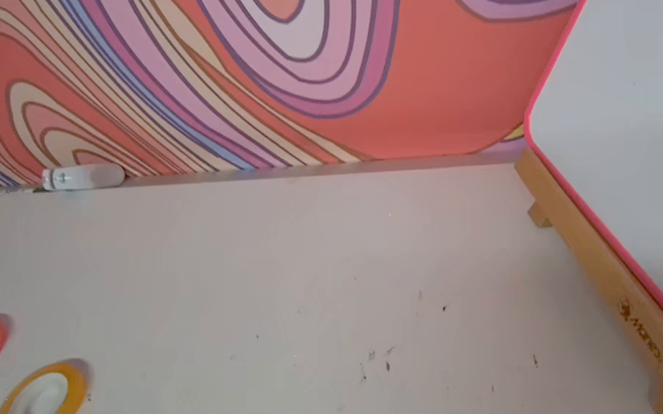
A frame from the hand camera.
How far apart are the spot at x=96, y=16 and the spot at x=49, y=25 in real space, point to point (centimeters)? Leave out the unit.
4.9

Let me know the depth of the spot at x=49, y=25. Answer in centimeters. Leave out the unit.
50.6

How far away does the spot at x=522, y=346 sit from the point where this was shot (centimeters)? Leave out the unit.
31.1

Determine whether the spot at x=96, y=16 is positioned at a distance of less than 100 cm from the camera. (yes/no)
Yes

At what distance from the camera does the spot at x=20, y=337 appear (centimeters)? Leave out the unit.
44.9

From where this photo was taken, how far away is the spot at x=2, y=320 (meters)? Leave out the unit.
0.467

